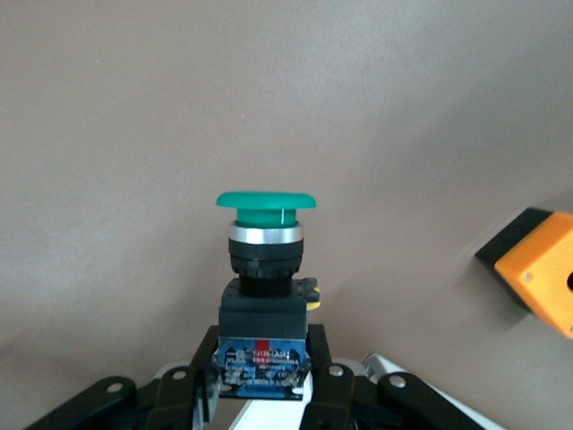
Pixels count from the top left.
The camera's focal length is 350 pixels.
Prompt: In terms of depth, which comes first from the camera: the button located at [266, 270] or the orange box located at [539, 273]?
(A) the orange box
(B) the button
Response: B

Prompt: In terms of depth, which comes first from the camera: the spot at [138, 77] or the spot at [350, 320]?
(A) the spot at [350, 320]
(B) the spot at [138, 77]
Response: B

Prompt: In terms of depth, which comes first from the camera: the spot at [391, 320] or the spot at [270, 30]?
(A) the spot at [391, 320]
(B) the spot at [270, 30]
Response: B

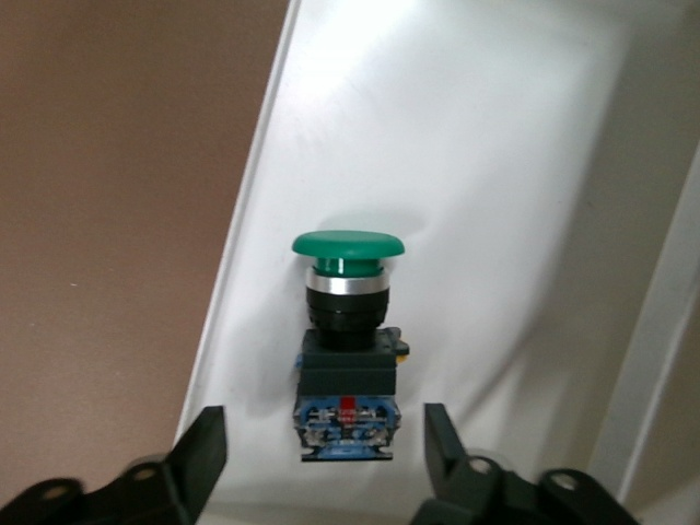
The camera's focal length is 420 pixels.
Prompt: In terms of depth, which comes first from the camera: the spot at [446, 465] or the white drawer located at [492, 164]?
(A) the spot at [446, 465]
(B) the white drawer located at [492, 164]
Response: A

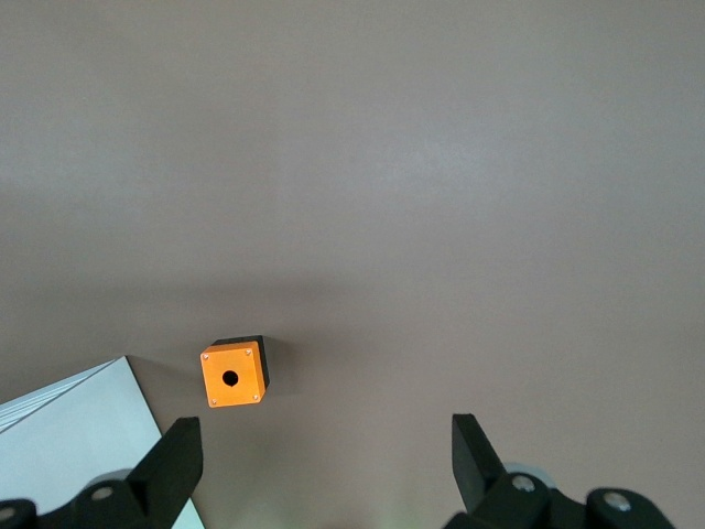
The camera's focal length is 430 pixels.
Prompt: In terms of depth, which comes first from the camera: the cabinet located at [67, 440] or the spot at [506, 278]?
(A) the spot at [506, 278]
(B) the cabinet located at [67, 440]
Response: B

